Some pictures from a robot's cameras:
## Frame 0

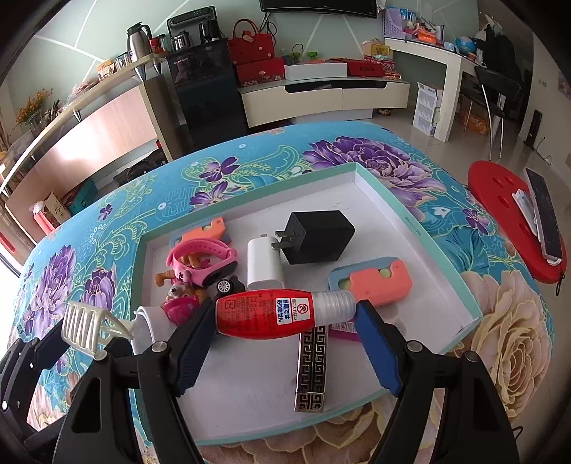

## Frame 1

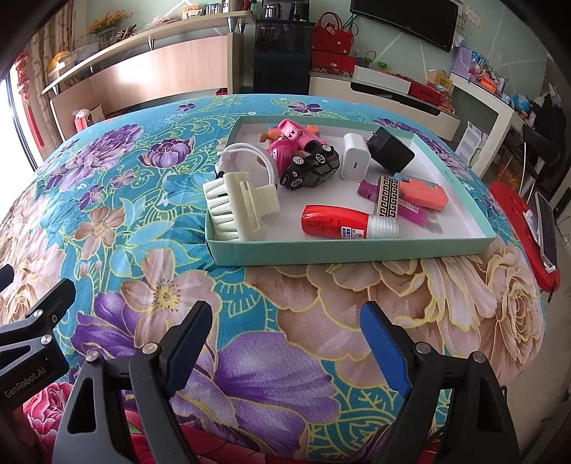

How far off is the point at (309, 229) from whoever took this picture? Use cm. 17.1 cm
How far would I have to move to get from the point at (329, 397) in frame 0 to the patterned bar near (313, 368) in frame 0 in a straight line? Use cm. 3.4 cm
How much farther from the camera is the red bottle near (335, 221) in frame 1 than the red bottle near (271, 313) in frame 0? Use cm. 5.2 cm
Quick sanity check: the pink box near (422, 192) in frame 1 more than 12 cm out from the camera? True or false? True
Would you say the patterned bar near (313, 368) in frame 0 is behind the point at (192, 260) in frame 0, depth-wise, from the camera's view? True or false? False
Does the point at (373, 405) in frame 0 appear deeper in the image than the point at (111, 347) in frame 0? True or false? True
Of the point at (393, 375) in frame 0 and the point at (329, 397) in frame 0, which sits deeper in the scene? The point at (329, 397) in frame 0
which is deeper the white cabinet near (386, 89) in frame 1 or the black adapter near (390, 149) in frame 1 The white cabinet
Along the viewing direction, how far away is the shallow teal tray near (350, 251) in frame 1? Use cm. 15.4 cm
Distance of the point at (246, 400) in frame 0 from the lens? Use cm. 14.0 cm
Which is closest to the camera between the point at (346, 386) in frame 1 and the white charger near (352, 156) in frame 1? The point at (346, 386) in frame 1
